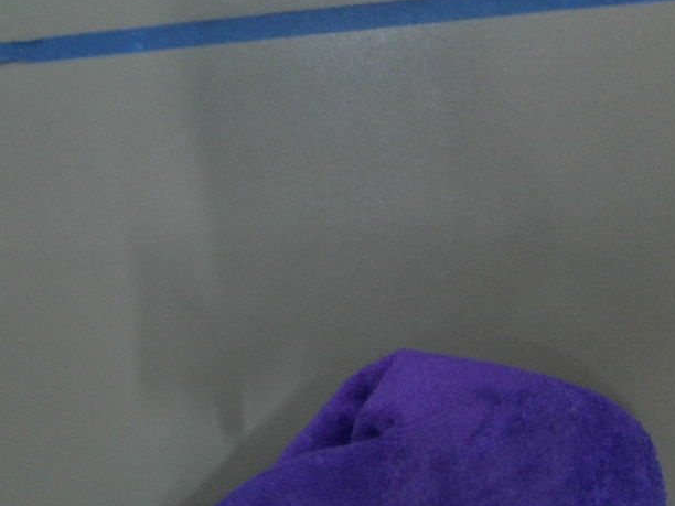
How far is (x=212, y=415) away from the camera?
198 millimetres

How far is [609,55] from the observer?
0.192 meters

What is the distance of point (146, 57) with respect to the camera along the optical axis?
0.664 ft

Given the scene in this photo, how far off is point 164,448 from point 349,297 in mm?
93

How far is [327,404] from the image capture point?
0.187m

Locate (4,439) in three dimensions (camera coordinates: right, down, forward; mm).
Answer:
(-133, 74, 203)

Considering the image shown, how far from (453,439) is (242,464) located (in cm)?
8.4

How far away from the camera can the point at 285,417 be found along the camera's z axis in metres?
0.196

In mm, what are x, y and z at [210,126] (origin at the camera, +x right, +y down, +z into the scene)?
(-50, -50, 200)

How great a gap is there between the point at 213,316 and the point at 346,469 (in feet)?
0.253

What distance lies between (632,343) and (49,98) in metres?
0.246

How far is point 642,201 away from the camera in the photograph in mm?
191

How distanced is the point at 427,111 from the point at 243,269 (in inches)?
3.69

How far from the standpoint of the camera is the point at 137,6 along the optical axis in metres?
0.203

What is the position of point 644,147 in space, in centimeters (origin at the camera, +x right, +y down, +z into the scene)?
(11.5, -4.0, 19.1)

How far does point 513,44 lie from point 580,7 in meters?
0.029

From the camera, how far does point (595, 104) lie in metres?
0.192

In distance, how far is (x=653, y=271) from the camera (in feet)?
0.624

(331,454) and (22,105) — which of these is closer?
(331,454)

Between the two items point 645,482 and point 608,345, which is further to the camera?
point 608,345

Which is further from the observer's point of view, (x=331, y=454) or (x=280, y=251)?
(x=280, y=251)
